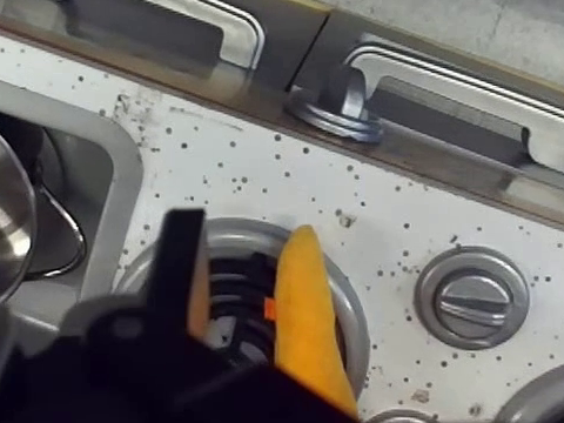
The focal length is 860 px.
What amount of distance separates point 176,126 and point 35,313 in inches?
5.57

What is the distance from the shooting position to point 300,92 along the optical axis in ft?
1.476

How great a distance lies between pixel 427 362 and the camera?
435 millimetres

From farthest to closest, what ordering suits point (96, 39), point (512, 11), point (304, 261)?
point (512, 11), point (96, 39), point (304, 261)

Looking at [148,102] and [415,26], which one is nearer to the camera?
[148,102]

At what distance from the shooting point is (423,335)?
0.430 m

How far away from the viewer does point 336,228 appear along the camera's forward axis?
42.1 centimetres

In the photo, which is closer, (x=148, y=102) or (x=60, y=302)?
(x=148, y=102)

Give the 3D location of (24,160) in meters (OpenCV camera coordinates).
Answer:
(-0.133, -0.027, 0.447)

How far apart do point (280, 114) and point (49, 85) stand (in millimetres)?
113

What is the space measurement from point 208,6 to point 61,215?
6.23 inches

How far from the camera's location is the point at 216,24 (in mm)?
517

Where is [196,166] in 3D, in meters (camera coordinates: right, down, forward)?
(-0.042, -0.022, 0.422)

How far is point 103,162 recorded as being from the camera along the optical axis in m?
0.439

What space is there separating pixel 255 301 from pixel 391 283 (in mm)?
67

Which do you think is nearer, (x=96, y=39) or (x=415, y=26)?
(x=96, y=39)

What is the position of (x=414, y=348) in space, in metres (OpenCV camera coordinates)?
(0.066, 0.067, 0.433)

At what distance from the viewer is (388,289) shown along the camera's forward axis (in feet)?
1.397

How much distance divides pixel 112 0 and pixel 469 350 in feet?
0.950

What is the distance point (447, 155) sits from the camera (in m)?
0.466

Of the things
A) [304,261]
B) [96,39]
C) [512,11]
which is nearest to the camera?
[304,261]

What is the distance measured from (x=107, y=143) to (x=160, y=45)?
94 millimetres

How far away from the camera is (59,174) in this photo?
450mm
